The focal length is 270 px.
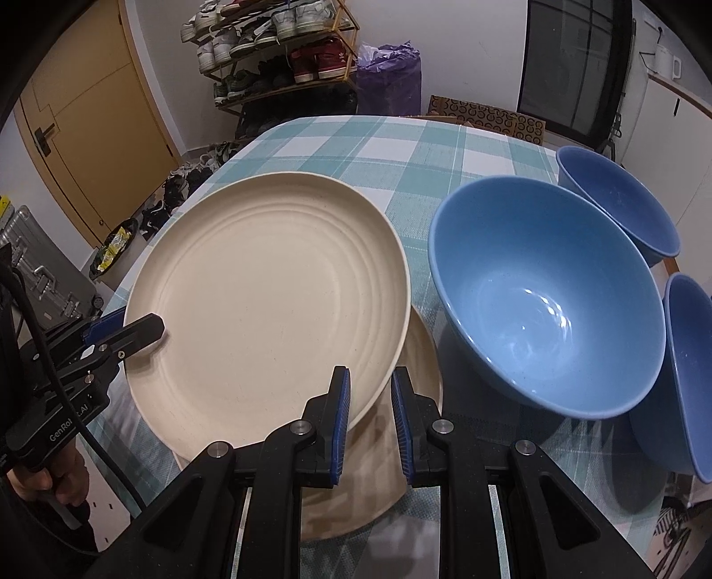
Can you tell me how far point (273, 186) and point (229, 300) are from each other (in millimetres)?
92

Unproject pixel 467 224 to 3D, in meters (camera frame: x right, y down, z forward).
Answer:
(0.066, -0.056, 0.169)

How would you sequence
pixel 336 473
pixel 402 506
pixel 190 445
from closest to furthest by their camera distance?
1. pixel 336 473
2. pixel 190 445
3. pixel 402 506

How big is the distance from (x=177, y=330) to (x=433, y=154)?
0.374 meters

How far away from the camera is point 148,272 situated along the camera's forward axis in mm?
156

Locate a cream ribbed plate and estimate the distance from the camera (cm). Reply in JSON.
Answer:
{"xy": [267, 303], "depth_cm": 16.4}

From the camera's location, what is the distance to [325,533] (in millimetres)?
108

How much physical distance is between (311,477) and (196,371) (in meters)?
0.127

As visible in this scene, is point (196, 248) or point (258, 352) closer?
point (258, 352)

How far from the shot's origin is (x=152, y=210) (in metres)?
1.023

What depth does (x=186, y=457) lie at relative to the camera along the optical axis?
10.6 cm

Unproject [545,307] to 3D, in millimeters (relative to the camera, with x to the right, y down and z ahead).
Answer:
(144, -1, 190)

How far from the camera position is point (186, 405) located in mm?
134

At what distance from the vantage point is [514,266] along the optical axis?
7.93 inches

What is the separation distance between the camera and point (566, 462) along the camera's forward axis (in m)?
0.136

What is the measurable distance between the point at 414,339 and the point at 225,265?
14.1cm

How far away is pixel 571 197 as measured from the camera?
153 mm

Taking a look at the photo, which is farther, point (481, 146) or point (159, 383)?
point (481, 146)
